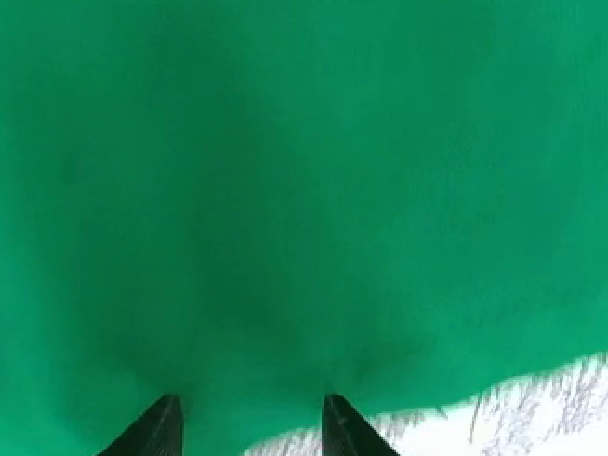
Q: tool tip to the green cloth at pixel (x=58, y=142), distance please
Round it.
A: 6 centimeters
